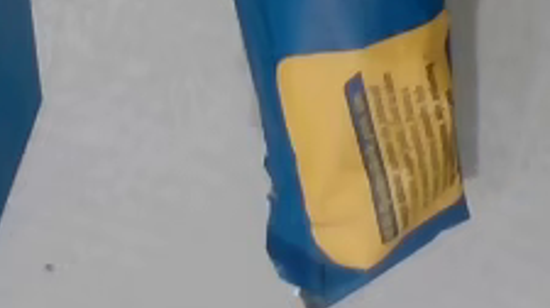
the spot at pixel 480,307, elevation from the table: 0.000 meters
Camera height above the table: 0.244 meters
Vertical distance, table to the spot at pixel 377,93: 0.028 meters
